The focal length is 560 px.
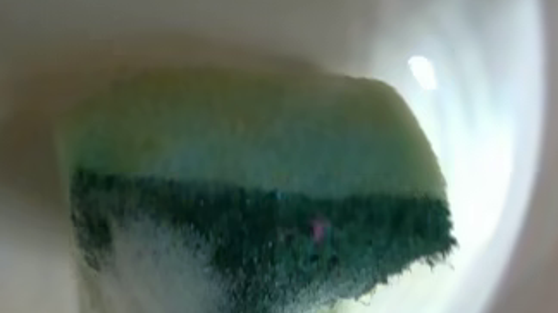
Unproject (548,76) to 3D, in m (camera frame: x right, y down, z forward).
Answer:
(0.060, -0.018, 0.130)

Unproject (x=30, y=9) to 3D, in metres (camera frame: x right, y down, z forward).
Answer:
(-0.034, -0.020, 0.074)

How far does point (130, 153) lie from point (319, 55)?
0.039 m

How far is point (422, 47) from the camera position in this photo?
11.0 centimetres

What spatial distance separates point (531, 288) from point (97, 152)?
127mm

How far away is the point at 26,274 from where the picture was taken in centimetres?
8.7

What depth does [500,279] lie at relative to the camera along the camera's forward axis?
0.148 m

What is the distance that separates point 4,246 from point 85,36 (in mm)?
35

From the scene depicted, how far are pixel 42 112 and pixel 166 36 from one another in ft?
0.071

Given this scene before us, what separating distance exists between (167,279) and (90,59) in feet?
0.111

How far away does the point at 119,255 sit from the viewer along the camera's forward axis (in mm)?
76

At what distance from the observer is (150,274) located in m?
0.075

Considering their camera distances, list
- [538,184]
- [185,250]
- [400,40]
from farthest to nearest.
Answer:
[538,184] → [400,40] → [185,250]

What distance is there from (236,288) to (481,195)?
7.8 centimetres

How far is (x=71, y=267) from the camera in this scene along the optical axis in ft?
0.293

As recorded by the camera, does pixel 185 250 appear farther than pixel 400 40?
No

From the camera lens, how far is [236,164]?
0.075 meters

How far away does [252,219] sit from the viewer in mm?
74

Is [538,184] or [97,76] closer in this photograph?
[97,76]

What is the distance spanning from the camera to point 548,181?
5.63 inches

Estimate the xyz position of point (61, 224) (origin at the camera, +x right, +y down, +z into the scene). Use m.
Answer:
(-0.034, 0.011, 0.085)

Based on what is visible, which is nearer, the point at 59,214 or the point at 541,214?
the point at 59,214

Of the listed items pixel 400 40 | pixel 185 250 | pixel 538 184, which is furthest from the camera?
pixel 538 184
